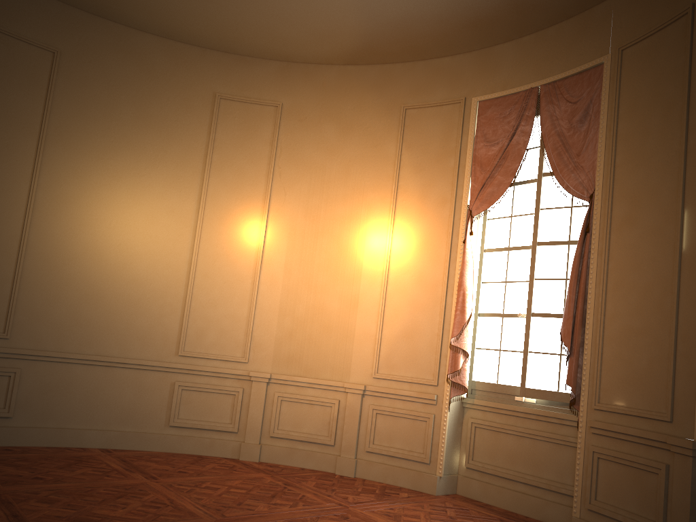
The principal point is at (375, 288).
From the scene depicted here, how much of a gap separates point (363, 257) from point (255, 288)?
1.17 metres

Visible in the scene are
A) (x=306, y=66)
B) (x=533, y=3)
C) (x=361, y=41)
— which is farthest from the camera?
(x=306, y=66)

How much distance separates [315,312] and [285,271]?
1.78 ft

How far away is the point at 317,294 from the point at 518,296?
6.73 ft

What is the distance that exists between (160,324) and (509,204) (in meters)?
3.68

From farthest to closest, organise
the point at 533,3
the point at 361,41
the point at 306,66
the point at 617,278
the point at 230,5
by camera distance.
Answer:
the point at 306,66 > the point at 361,41 > the point at 230,5 > the point at 533,3 > the point at 617,278

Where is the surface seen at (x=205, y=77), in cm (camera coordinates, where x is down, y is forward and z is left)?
(-227, 647, 183)

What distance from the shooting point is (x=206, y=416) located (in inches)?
242

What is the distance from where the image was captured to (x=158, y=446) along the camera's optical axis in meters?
6.02

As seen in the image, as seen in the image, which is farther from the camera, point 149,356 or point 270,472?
point 149,356

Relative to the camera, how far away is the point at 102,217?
6021 mm

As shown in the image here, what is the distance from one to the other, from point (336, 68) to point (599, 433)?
4.56 meters

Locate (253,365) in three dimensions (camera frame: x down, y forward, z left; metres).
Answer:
(0.79, 6.23, 1.26)

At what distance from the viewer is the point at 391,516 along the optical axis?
4538 mm

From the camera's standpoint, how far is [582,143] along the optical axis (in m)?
4.93

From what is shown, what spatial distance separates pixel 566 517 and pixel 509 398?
1067mm

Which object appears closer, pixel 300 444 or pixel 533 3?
pixel 533 3

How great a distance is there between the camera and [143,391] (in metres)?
6.06

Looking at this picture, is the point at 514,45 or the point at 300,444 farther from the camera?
the point at 300,444

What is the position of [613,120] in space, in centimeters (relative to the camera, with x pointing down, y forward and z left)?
(-130, 465, -183)

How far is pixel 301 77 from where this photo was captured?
6.58 m

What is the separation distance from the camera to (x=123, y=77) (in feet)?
20.3

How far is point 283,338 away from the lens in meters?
6.24
